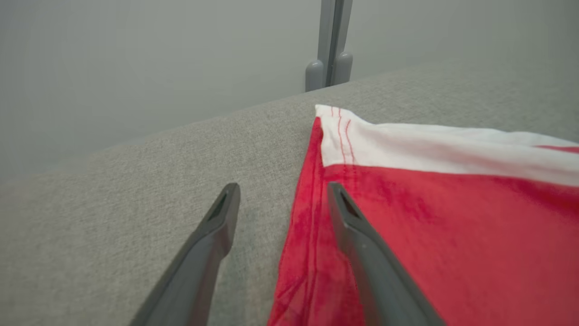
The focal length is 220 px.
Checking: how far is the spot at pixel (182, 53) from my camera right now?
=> Around 318 mm.
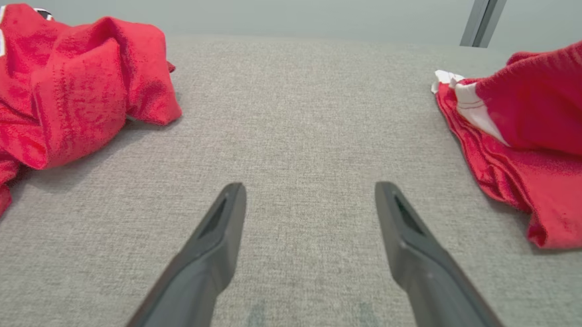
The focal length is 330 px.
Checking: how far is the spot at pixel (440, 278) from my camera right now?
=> Around 66 mm.
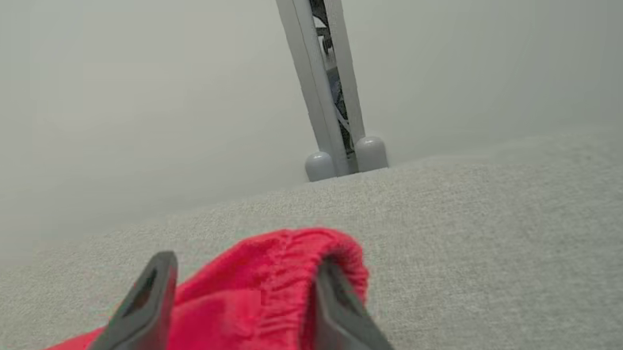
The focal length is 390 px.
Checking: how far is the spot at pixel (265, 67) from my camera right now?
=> Around 465 mm.
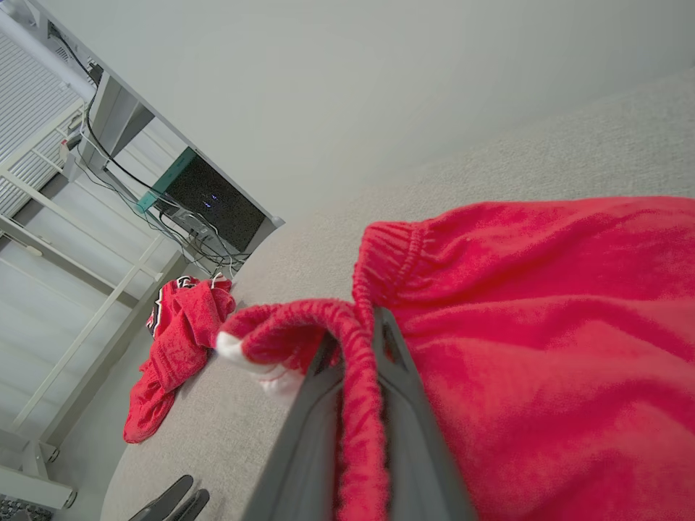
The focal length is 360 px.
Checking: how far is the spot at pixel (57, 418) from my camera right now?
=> Around 1917 mm.
